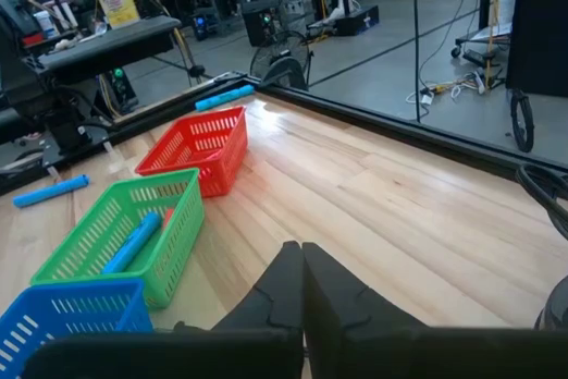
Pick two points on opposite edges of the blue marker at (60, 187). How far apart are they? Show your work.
Actual span ≈ 12.2 cm
Edge pixels: (14, 203), (88, 179)
Span in the image = sqrt((88 - 14)^2 + (203 - 179)^2) = 78 px
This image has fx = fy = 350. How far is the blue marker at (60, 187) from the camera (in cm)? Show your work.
Depth = focal length * actual span / span in the image = 350 * 12.2 / 78 = 54.7 cm
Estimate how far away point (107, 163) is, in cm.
62.1
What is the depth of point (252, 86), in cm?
73.7
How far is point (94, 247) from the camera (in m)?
0.36
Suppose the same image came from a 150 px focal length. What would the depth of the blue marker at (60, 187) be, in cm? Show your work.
Depth = focal length * actual span / span in the image = 150 * 12.2 / 78 = 23.5 cm
